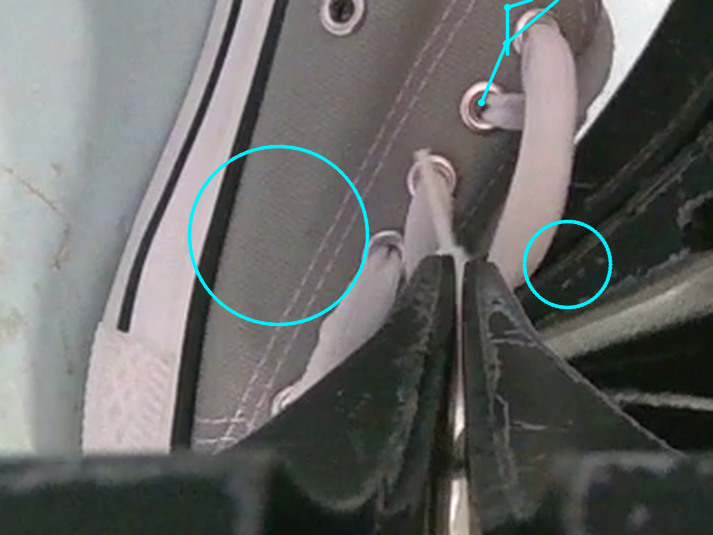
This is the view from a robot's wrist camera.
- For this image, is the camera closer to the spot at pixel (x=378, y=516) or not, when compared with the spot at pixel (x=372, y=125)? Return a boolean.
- true
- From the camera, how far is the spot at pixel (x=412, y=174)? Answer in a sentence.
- The spot at pixel (x=412, y=174) is at a depth of 169 millimeters.
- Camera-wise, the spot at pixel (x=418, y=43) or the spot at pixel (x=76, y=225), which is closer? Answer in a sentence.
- Of the spot at pixel (x=76, y=225) and the spot at pixel (x=418, y=43), the one nearer the lens is the spot at pixel (x=418, y=43).
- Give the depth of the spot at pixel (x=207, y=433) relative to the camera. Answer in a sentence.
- The spot at pixel (x=207, y=433) appears at a camera distance of 183 millimeters.
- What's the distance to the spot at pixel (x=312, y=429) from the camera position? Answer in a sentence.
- From the look of it, the spot at pixel (x=312, y=429) is 86 millimeters from the camera.
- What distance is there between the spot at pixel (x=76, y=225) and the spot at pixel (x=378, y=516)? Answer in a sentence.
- Measured in 3D, the distance from the spot at pixel (x=76, y=225) to the spot at pixel (x=378, y=516) is 159 millimeters.
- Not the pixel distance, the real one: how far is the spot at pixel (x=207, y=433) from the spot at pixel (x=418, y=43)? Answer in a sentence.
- From the spot at pixel (x=207, y=433) to the spot at pixel (x=418, y=43) it is 81 millimeters.
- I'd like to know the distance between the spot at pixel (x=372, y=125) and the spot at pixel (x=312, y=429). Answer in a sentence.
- The estimated distance from the spot at pixel (x=312, y=429) to the spot at pixel (x=372, y=125) is 90 millimeters.
